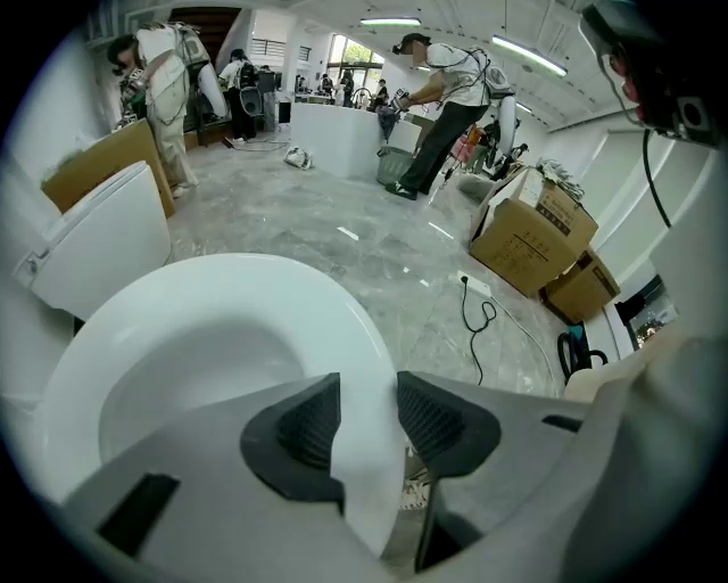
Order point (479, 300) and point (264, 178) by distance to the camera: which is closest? point (479, 300)
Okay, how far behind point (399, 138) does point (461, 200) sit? 28.9 cm
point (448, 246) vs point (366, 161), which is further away point (366, 161)
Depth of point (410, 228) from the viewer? 109.3 cm
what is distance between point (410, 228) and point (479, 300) 62.3 cm
